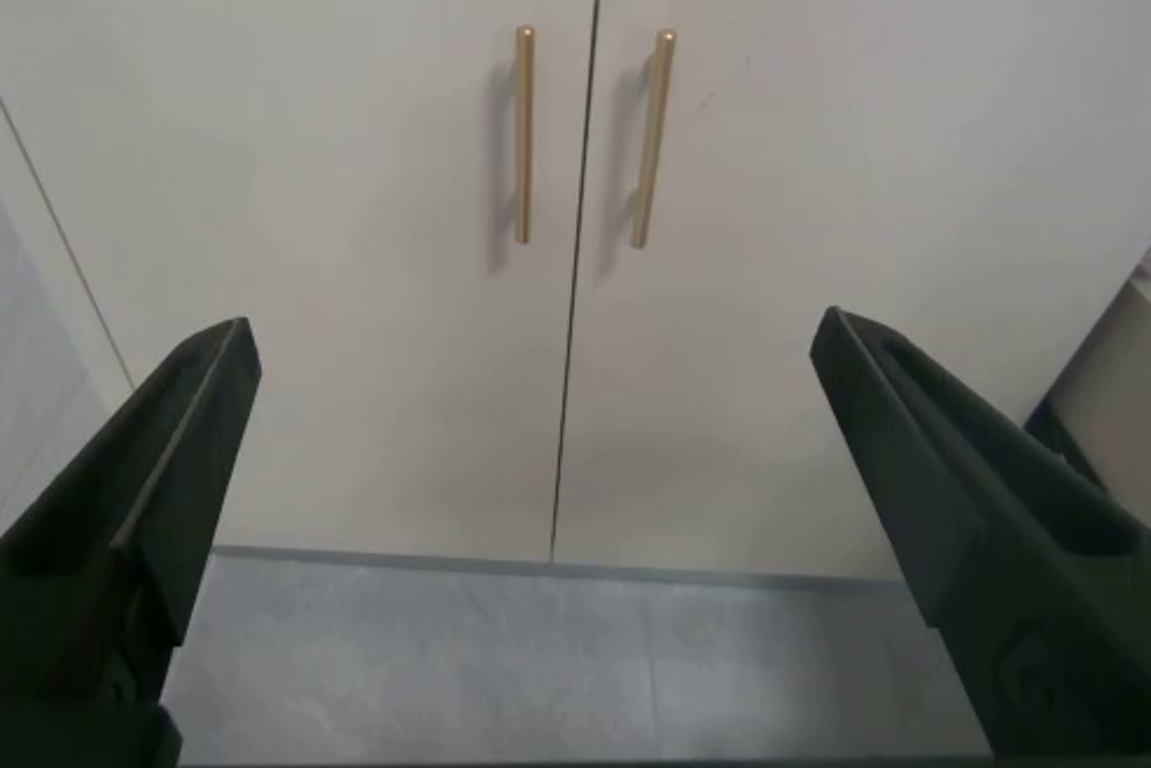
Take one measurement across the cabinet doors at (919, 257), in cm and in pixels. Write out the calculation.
Physical span ≈ 39.2 cm
Edge pixels: (582, 247), (1135, 264)
Apparent span = sqrt((1135 - 582)^2 + (264 - 247)^2) = 553 px
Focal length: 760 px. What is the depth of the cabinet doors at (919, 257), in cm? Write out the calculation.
Depth = focal length * physical span / apparent span = 760 * 39.2 / 553 = 53.9 cm
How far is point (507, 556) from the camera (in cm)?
85.0
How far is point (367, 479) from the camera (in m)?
0.763
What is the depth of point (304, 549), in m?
0.863
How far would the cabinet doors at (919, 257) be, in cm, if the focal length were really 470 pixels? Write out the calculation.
Depth = focal length * physical span / apparent span = 470 * 39.2 / 553 = 33.3 cm
